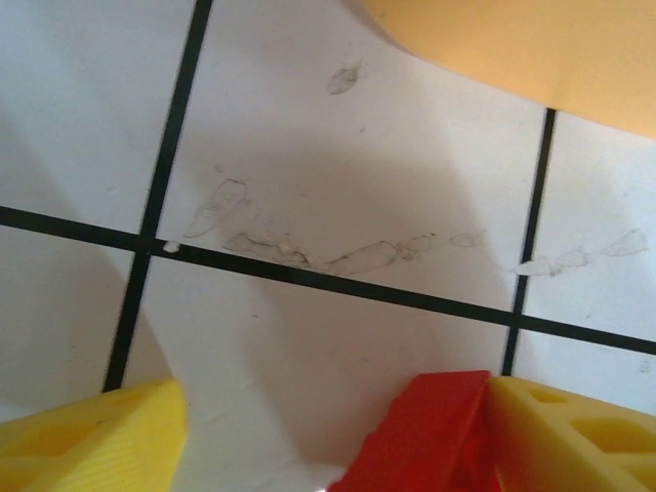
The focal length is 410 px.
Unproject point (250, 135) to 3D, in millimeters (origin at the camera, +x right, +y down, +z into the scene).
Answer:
(-18, -27, 99)

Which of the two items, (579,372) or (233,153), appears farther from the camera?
(579,372)

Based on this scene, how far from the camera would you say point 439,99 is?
0.360ft

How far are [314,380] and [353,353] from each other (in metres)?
0.012

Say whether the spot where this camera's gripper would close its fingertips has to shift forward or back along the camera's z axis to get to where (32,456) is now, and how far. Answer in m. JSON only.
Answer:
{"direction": "back", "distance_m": 0.034}

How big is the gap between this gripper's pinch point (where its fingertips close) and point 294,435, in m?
0.016

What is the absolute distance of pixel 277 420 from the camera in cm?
9.9

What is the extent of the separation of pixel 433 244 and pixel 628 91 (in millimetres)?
57

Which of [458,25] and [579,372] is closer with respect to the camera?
[458,25]

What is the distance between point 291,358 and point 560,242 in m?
0.084

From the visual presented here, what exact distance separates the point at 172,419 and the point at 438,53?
4.19 inches

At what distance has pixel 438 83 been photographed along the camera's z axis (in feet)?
0.360

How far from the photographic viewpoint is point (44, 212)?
0.089m

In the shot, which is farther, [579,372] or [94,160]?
[579,372]

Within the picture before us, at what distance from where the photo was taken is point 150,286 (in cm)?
9.3

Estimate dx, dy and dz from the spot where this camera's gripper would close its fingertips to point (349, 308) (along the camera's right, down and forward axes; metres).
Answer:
(0.004, -0.019, 0.010)

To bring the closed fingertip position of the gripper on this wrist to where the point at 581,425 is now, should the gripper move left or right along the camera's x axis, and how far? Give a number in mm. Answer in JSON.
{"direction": "right", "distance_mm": 43}

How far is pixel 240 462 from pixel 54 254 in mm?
64

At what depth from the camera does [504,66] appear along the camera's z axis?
3.79 inches

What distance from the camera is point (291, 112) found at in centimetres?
10.1

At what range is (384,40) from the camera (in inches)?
4.20

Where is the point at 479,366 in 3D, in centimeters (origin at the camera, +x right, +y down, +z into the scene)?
(4.2, 3.2, 11.1)

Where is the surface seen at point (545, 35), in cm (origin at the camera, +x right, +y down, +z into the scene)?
(4.3, -4.1, 7.8)

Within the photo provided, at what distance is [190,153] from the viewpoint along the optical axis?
3.76 inches

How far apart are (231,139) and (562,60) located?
76 millimetres
